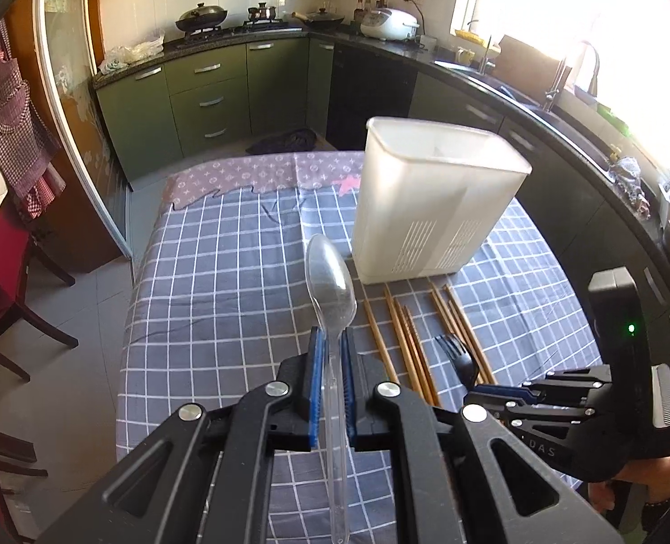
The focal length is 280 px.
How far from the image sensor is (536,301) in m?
0.299

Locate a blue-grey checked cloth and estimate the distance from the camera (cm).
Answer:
[224,266], 29.1 cm

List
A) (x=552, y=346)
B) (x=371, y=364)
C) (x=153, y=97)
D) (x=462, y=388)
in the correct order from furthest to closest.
(x=153, y=97) > (x=552, y=346) > (x=462, y=388) > (x=371, y=364)

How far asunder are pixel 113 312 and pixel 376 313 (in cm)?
122.9

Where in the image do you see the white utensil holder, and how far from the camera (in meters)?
(432, 199), 0.196 meters

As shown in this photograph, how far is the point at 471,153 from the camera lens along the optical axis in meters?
0.224

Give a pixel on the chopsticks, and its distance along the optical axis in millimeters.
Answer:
[401, 339], 255 millimeters

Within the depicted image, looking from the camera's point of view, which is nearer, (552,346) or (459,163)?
(459,163)

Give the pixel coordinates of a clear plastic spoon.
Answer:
(330, 280)

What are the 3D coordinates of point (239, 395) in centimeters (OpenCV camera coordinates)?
(-8.3, 10.8, 21.5)

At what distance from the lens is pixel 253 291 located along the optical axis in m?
0.276

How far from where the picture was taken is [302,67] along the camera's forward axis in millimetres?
1379

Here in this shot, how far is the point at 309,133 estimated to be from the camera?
70.25 inches

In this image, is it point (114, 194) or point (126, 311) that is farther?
point (114, 194)

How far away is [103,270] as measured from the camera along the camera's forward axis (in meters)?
1.039

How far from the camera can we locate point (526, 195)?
71.1cm

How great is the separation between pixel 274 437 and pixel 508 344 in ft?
0.955

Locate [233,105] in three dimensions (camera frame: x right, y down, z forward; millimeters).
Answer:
(-609, -1005, 1368)

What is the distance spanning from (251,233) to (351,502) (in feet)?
0.993

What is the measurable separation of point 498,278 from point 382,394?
0.309m

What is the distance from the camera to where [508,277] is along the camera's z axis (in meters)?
0.315
